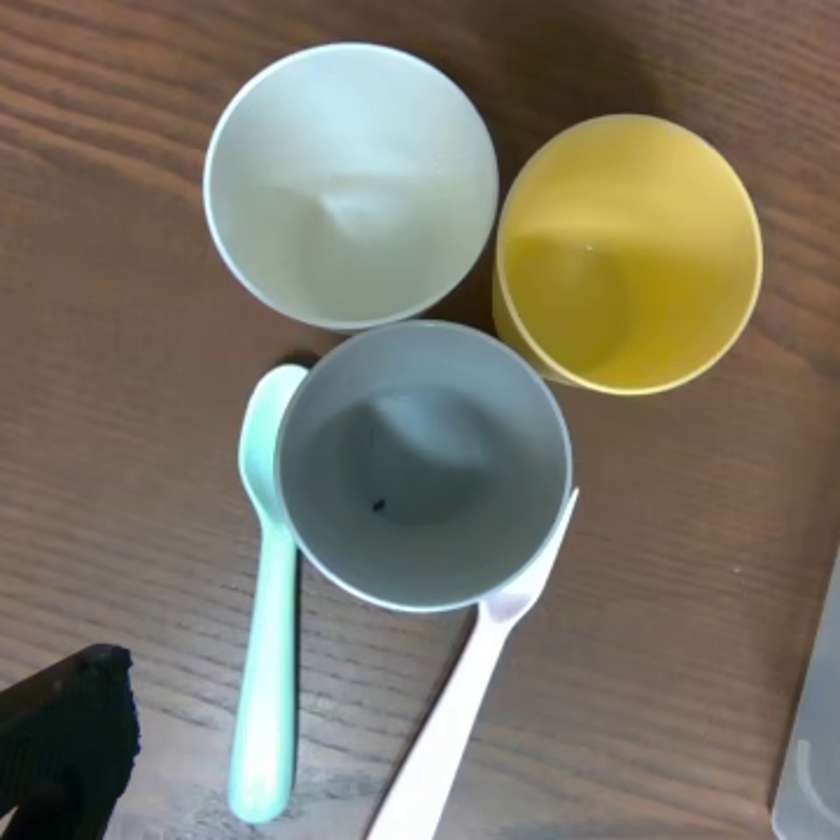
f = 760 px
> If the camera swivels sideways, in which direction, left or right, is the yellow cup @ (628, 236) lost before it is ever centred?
left
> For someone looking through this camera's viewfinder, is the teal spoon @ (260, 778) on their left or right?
left
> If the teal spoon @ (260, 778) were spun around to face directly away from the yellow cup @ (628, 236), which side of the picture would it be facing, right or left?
left
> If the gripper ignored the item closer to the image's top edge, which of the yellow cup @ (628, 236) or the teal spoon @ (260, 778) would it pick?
the teal spoon
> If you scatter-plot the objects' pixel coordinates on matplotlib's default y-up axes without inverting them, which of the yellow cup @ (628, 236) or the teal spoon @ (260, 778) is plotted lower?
the yellow cup
